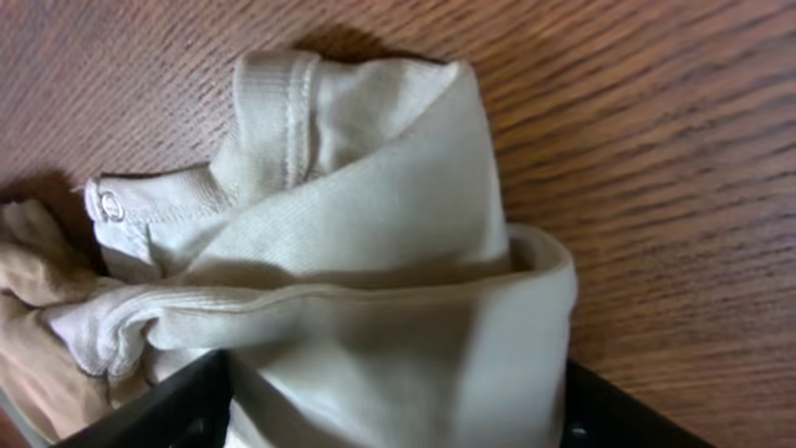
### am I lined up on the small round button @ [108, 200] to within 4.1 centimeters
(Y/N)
N

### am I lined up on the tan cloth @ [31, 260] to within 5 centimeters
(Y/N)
N

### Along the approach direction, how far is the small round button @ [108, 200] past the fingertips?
1.7 inches or so.

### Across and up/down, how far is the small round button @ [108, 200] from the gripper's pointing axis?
Shift 3.5 inches to the left and 1.0 inches up.

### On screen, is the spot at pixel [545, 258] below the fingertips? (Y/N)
N.

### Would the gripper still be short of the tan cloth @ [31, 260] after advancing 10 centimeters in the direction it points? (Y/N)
N

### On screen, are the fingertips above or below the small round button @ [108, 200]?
In the 2D image, the fingertips are below the small round button @ [108, 200].

